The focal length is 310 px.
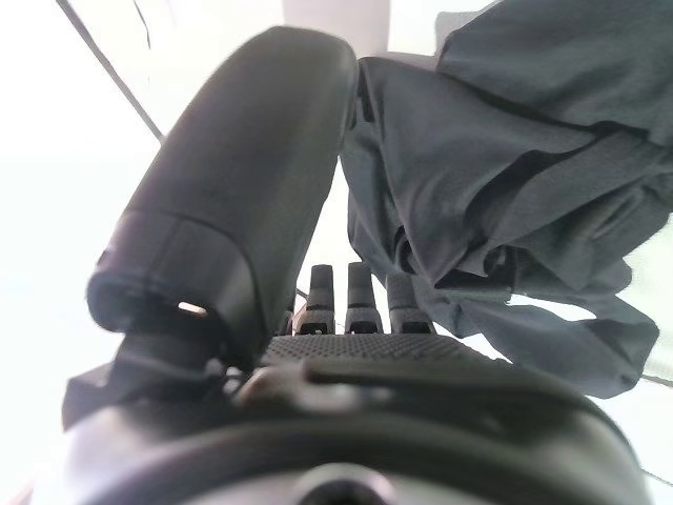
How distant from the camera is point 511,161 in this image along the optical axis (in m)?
0.23

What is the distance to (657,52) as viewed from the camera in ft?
0.55

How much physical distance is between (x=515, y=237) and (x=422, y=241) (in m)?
0.07

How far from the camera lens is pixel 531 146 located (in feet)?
0.70

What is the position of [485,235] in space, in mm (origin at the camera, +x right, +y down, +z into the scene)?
(140, -13, 255)

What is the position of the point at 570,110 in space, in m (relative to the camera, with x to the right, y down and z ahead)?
(0.162, -0.088, 0.198)

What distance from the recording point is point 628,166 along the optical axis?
192 millimetres

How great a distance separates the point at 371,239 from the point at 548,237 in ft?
0.61

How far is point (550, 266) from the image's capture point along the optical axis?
249 mm

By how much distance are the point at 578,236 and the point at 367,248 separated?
230 millimetres

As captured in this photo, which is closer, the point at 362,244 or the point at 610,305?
the point at 610,305

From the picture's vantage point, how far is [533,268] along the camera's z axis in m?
0.27

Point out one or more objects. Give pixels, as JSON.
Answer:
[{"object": "dark cloth", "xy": [494, 189]}]

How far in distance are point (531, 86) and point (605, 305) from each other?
196 mm

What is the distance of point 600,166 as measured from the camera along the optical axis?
199 mm

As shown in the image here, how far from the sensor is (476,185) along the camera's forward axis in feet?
0.81

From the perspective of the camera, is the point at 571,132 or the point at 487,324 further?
the point at 487,324

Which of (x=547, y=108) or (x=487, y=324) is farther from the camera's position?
(x=487, y=324)
